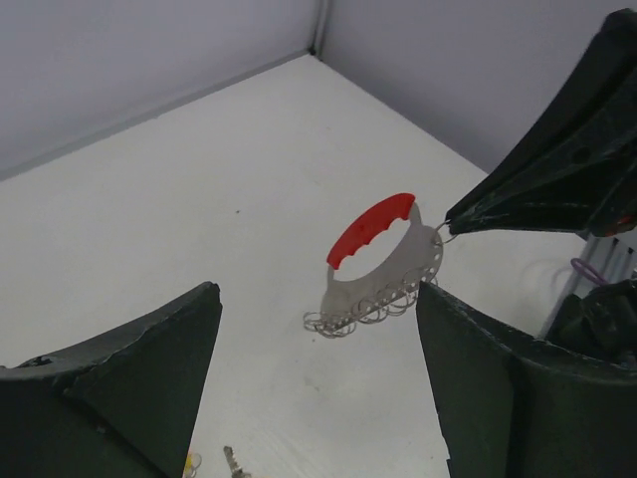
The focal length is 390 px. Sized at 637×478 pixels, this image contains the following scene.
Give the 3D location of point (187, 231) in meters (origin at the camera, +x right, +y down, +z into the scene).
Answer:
(-0.187, -0.016, 0.556)

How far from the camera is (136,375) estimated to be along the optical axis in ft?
0.270

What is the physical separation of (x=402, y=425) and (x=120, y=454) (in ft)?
1.451

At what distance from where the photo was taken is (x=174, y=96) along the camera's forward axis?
0.713 meters

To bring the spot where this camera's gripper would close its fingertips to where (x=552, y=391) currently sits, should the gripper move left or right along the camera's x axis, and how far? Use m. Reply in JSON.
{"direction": "right", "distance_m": 0.037}

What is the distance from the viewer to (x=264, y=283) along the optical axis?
533 mm

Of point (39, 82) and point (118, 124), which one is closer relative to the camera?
point (39, 82)

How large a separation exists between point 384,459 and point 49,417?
0.450 meters

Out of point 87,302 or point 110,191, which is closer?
point 87,302

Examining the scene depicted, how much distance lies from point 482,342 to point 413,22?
816mm

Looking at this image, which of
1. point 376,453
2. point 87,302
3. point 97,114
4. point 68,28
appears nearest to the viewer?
point 376,453

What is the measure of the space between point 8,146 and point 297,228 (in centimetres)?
42.7

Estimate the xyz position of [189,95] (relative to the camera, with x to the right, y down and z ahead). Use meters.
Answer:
(-0.244, -0.279, 0.732)

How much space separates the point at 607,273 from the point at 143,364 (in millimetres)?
803

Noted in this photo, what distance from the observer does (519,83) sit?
68.4cm

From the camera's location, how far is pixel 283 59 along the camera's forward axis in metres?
0.870

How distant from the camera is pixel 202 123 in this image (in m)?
0.692

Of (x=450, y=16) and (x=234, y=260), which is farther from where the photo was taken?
(x=450, y=16)

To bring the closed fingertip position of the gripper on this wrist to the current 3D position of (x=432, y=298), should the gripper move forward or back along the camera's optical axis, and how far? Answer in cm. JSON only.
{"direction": "back", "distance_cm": 2.1}

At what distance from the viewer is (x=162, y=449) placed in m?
0.096

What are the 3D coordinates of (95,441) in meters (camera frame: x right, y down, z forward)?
(-0.040, 0.035, 0.069)

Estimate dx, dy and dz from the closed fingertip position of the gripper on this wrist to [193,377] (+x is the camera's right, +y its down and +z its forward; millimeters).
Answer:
(-38, 23, -32)

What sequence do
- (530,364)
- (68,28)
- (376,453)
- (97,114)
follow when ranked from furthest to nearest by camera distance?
(97,114) → (68,28) → (376,453) → (530,364)

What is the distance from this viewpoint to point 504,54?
0.674 meters

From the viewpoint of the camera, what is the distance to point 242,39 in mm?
756

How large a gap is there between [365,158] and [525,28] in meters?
0.331

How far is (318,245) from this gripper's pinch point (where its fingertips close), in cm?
43.7
